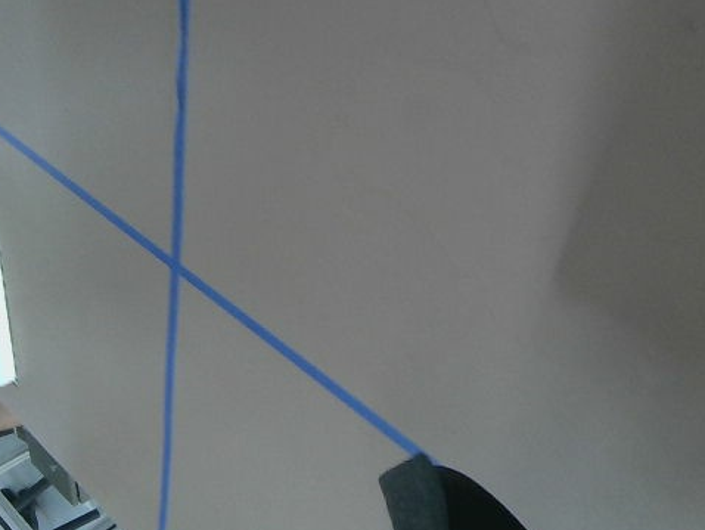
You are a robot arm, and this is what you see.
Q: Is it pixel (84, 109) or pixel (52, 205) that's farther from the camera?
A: Pixel (52, 205), it's more distant.
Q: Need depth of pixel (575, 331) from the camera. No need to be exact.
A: Roughly 0.31 meters from the viewpoint.
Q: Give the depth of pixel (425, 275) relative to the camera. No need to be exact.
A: 0.35 meters, roughly.
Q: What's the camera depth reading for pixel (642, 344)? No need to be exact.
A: Around 0.29 meters.
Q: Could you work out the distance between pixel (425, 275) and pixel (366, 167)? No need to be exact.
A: roughly 0.06 meters
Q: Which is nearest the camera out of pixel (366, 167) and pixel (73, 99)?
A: Pixel (366, 167), by the look of it.
